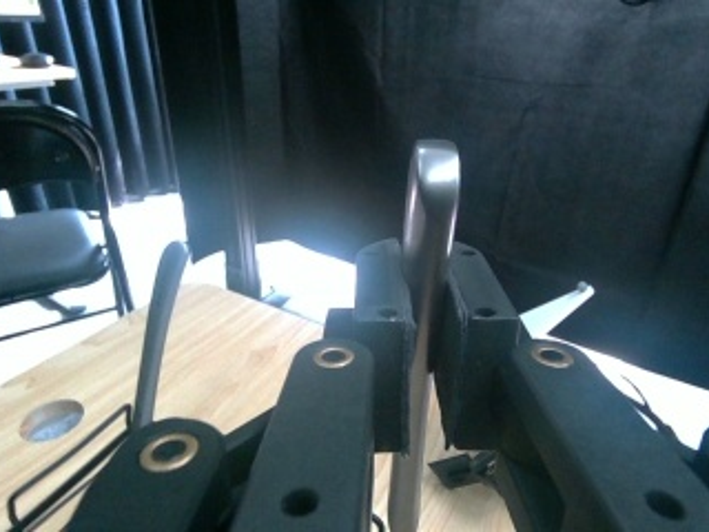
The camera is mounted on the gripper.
Q: Is the point at [1, 45] located more distant from the camera compared to the point at [652, 298]? Yes or no?
A: yes
Q: Find the distance between the point at [213, 273] and the camera. [centimeters] Digits only.
A: 163.5
Q: The point at [58, 233] and the point at [375, 60]: distance, in centimeters? Digits only.
A: 87.7
Q: Less than 200 centimeters from the camera: is that where the point at [375, 60] is? Yes or no?
A: yes
